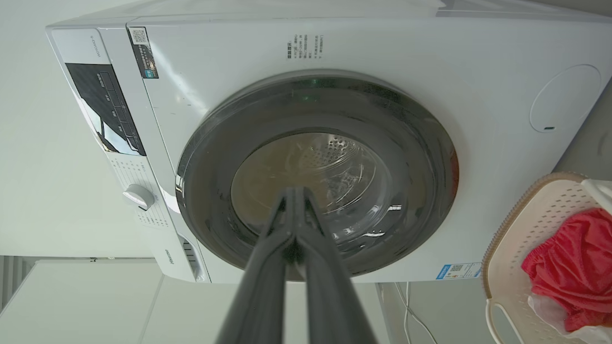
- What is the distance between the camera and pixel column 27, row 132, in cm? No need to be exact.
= 103
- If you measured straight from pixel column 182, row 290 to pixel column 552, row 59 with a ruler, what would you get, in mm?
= 1524
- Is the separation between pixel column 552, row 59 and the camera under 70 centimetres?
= Yes
